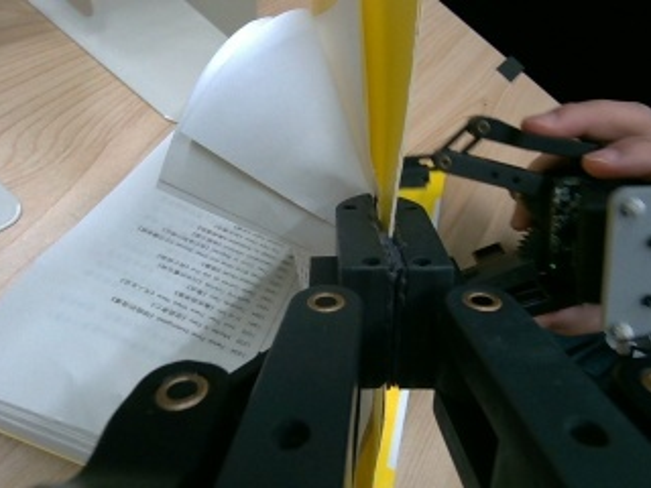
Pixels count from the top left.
Q: What depth does the camera see the point at (483, 297) at?
A: Maybe 78 mm.
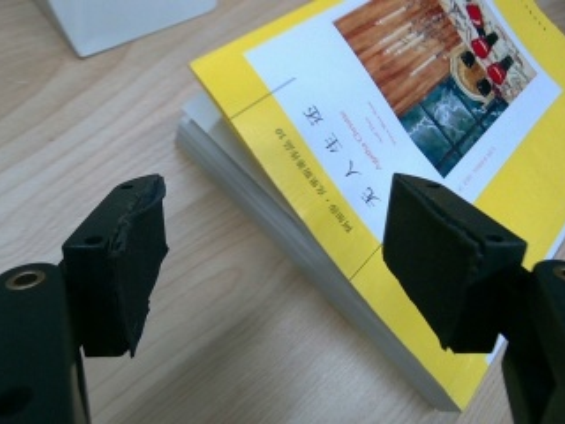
Q: What depth does the camera see the point at (304, 131) at?
A: Maybe 144 mm.
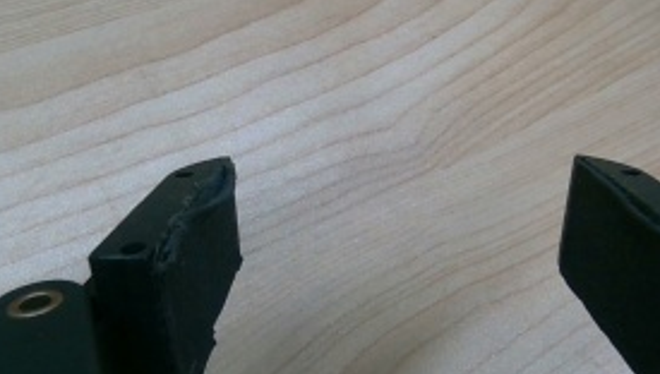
Q: What depth does the camera see the point at (150, 348) at?
A: Maybe 75 mm.
